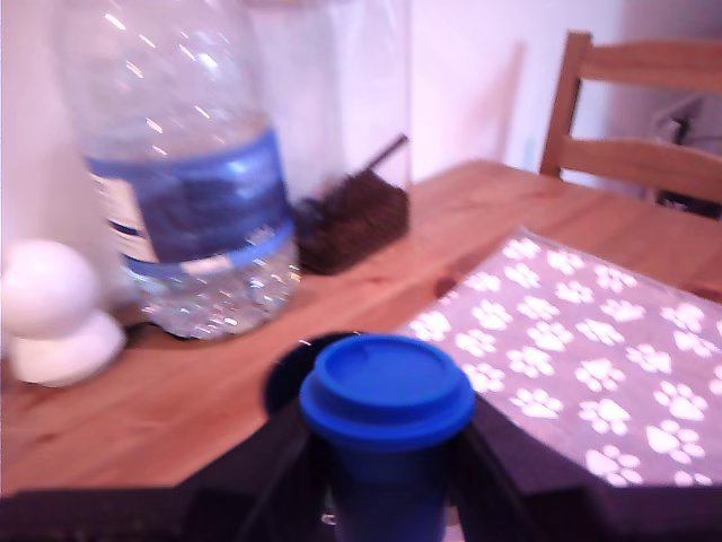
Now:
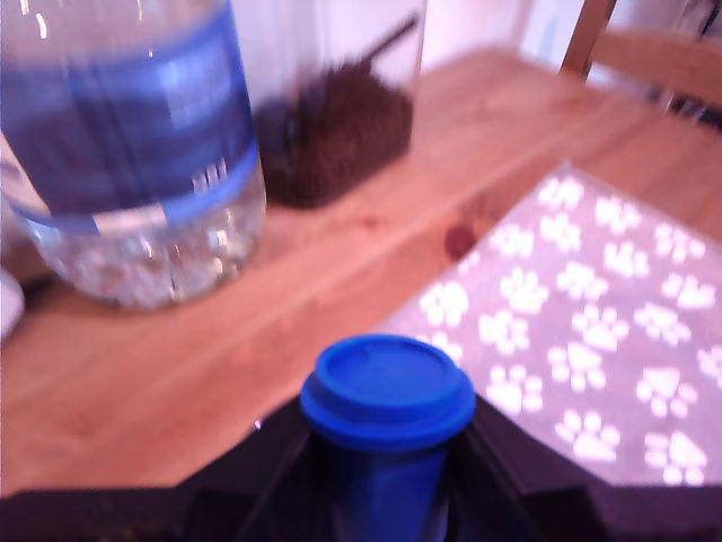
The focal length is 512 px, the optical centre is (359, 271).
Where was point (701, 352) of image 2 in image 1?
[629, 348]
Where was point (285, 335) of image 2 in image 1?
hidden
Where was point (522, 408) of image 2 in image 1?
[488, 389]
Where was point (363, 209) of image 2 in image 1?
[372, 272]
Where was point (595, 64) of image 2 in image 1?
[564, 168]
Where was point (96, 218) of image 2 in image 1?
[184, 264]
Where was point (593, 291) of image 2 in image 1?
[547, 313]
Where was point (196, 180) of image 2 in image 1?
[248, 239]
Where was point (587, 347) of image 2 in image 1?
[539, 349]
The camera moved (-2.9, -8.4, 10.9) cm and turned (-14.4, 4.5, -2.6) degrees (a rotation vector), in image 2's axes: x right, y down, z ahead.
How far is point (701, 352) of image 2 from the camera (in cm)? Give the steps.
Same point in image 1: (629, 348)
Lens distortion: small
Without the rotation = (629, 348) rotated by (14.4, -4.5, 2.6) degrees = (577, 229)
Disparity in x = 577 − 701 = -124 px
Pixels from centre = 577 − 359 = 218 px
Depth = (focal length × move right − pixels from centre × move ahead) / disparity = (512 × (-2.9) − 218 × 10.9) / (-124) = (-1484.8 − 2376.2) / (-124) = -3861 / (-124) = 31.1 cm
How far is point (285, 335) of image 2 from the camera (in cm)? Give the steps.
Same point in image 1: hidden, so can't triangulate
Depth by eye ≈ 32.3 cm
